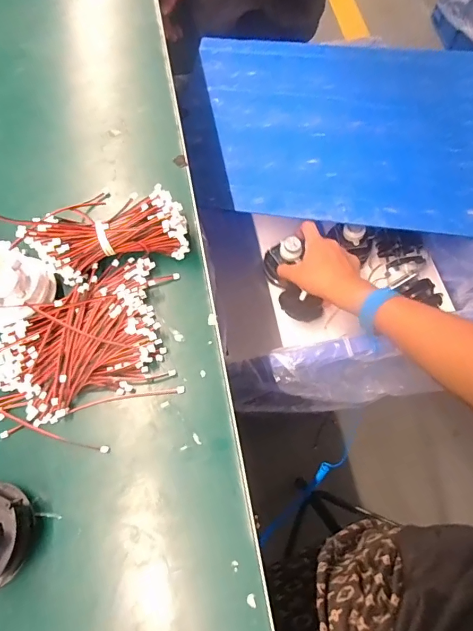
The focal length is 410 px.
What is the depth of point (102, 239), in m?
0.34
